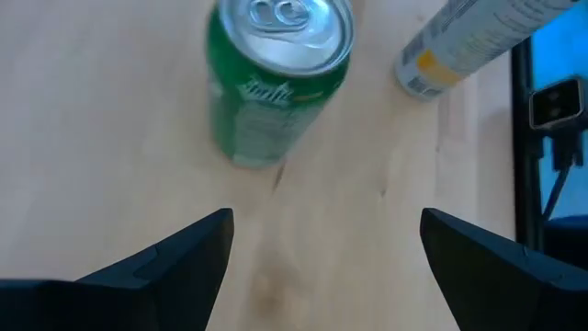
Estimate the distance between the camera and point (333, 31). [m] Tell me briefly. -> Maybe 0.124 meters.
Given point (485, 202) and point (178, 238), return the one closer to the camera. Answer in a sentence. -> Pretty sure it's point (178, 238).
What distance is point (489, 82) from the camera at? [m] Tell me briefly. -> Approximately 0.318 meters.
Please give distance of point (489, 82) from point (178, 238). [m] Tell me briefly. -> approx 0.356 meters
